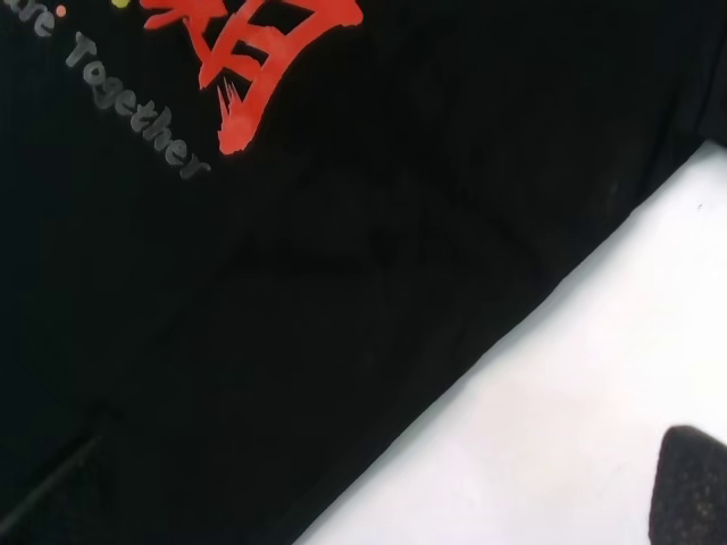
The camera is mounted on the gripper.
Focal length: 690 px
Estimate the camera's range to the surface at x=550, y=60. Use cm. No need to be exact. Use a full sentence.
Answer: The surface at x=550, y=60 appears at a camera distance of 22 cm.
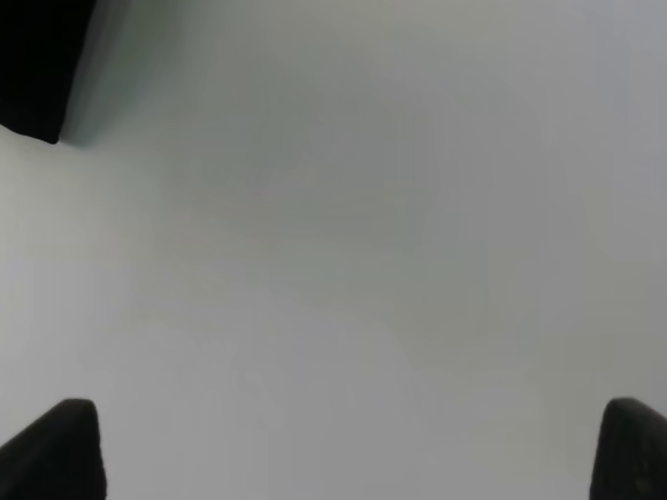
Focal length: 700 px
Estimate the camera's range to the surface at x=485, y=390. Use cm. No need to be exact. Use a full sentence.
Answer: The surface at x=485, y=390 appears at a camera distance of 29 cm.
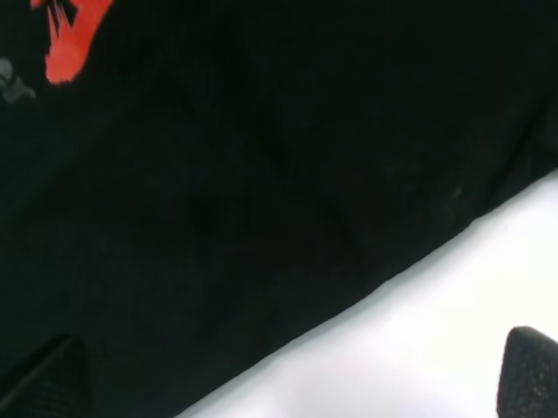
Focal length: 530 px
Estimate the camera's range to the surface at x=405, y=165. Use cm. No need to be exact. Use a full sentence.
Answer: The surface at x=405, y=165 appears at a camera distance of 16 cm.
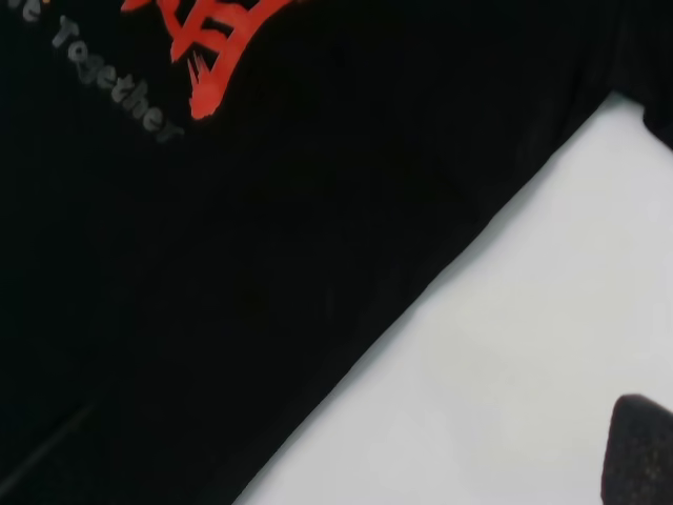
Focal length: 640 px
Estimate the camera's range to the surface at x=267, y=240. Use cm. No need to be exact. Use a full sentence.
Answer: The surface at x=267, y=240 appears at a camera distance of 26 cm.
